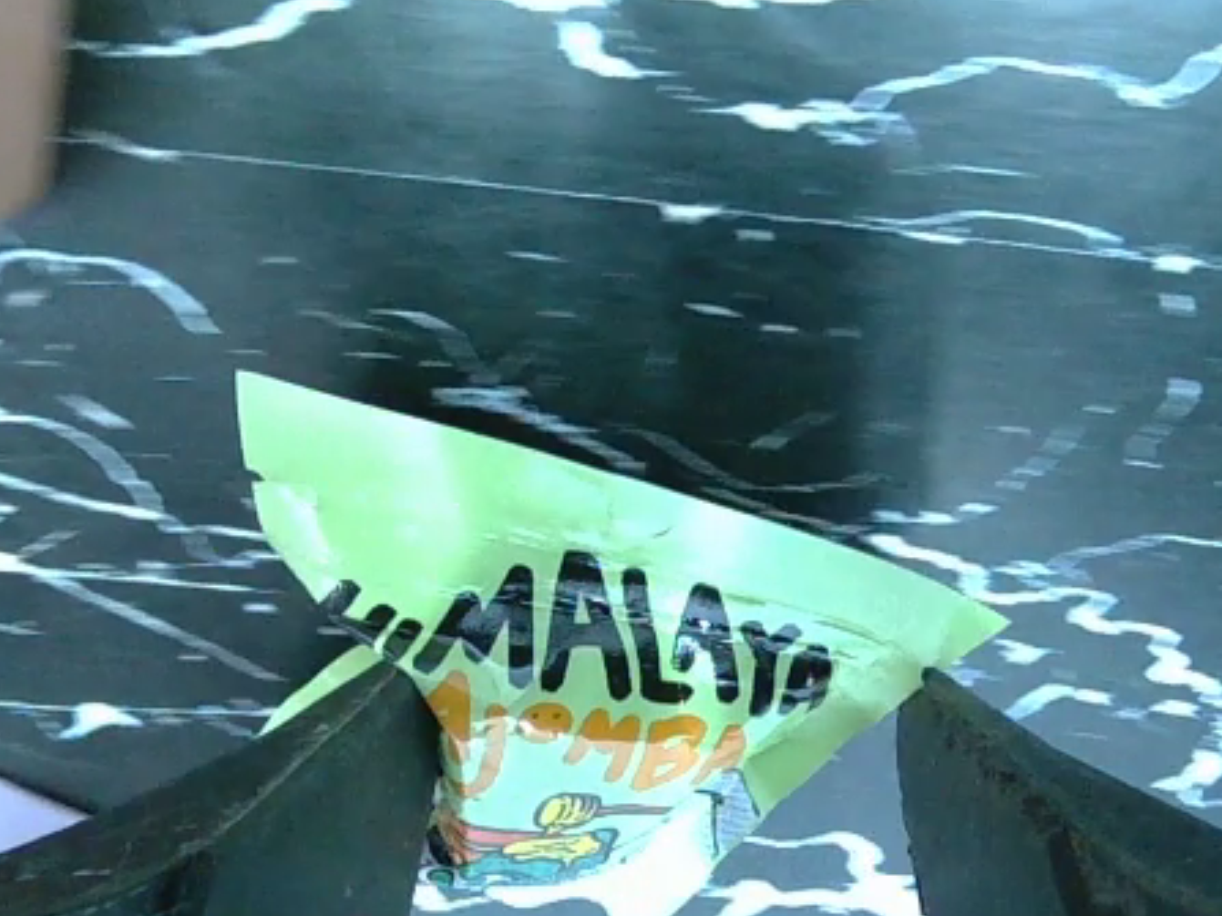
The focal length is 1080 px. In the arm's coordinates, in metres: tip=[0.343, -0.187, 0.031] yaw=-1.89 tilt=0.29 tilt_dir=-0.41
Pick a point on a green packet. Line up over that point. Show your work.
Green packet: at (641, 657)
Going straight down, the gripper lands at: (666, 690)
Offset right in the image ≈ -0.003 m
Offset up in the image ≈ 0.013 m
Image right, in the arm's axes = (cos(yaw), sin(yaw)) = (cos(-1.89), sin(-1.89)) = (-0.314, -0.949)
Image up, in the arm's axes = (-sin(yaw), cos(yaw)) = (0.949, -0.314)
Move = offset right * image right + offset up * image up = -0.003 * (-0.314, -0.949) + 0.013 * (0.949, -0.314) = (0.013, -0.001) m
Target = tip + move = (0.343, -0.187) + (0.013, -0.001) = (0.356, -0.188) m
Distance to move = sqrt(0.013^2 + (-0.001)^2) = 0.013 m
Lined up to begin with (within 0.02 m)? 0.013 < 0.02, so yes
